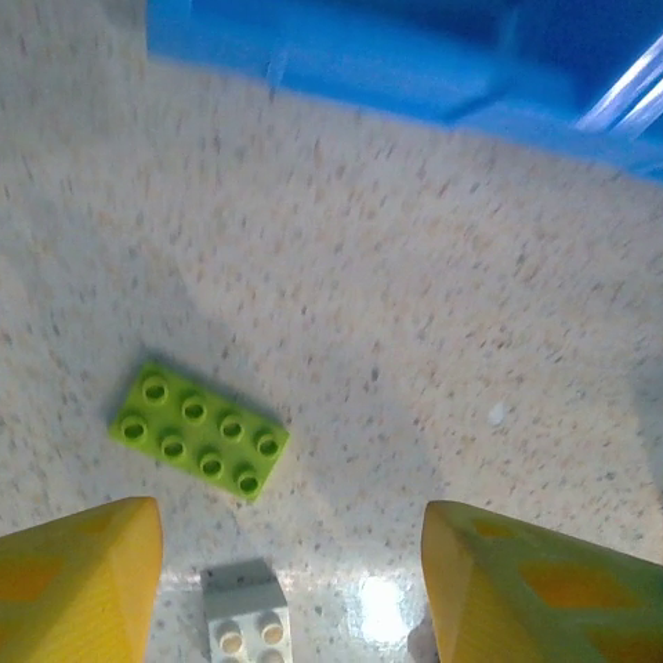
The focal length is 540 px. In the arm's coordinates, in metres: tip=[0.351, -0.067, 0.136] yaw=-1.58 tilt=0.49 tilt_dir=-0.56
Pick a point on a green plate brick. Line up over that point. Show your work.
Green plate brick: at (174, 420)
Going straight down, the gripper lands at: (211, 403)
Gap right in the picture: about -0.014 m
Gap up in the picture: about -0.005 m
Picture right, in the arm's axes = (cos(yaw), sin(yaw)) = (cos(-1.58), sin(-1.58)) = (-0.009, -1.000)
Picture up, in the arm's axes = (-sin(yaw), cos(yaw)) = (1.000, -0.009)
Move = gap right * picture right + gap up * picture up = -0.014 * (-0.009, -1.000) + (-0.005) * (1.000, -0.009) = (-0.005, 0.014) m
Goal = tip + move = (0.351, -0.067) + (-0.005, 0.014) = (0.346, -0.053) m
Distance to move = sqrt((-0.005)^2 + 0.014^2) = 0.015 m
Lined up before moving (within 0.02 m)? 0.015 < 0.02, so yes
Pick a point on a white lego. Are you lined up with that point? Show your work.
White lego: at (247, 618)
Going straight down, the gripper lands at: (211, 403)
Gap right in the picture: about 0.012 m
Gap up in the picture: about -0.083 m
Picture right, in the arm's axes = (cos(yaw), sin(yaw)) = (cos(-1.58), sin(-1.58)) = (-0.009, -1.000)
Picture up, in the arm's axes = (-sin(yaw), cos(yaw)) = (1.000, -0.009)
Move = gap right * picture right + gap up * picture up = 0.012 * (-0.009, -1.000) + (-0.083) * (1.000, -0.009) = (-0.083, -0.011) m
Goal = tip + move = (0.351, -0.067) + (-0.083, -0.011) = (0.268, -0.078) m
Distance to move = sqrt((-0.083)^2 + (-0.011)^2) = 0.084 m
Lined up (within 0.02 m)? 0.084 >= 0.02, so no
